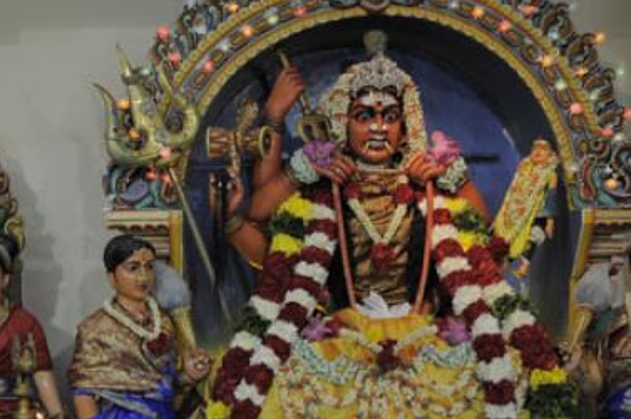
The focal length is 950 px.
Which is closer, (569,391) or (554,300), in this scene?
(569,391)

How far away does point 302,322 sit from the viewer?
14.5ft

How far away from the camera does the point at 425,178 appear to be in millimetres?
4762

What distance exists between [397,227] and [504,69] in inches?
41.5

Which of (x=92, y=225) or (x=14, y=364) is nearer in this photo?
(x=14, y=364)

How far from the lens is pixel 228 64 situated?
4703mm

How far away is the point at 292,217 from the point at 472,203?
90 centimetres

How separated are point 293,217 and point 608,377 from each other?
169cm

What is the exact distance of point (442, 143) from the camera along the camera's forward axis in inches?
188

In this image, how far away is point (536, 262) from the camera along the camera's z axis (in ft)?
17.9

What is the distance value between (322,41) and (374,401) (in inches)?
81.4

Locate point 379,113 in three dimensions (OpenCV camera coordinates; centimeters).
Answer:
(30, -46, 477)

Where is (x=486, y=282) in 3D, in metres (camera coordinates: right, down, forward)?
(0.79, 0.35, 4.58)

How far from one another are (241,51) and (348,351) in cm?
155

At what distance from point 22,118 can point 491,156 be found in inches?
106

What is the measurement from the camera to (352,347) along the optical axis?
4392 mm

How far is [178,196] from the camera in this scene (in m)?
4.57

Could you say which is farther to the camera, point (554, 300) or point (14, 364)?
point (554, 300)

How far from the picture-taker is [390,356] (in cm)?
435

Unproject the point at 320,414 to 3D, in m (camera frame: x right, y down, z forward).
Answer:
(0.02, 0.90, 4.14)

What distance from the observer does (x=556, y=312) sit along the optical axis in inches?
205
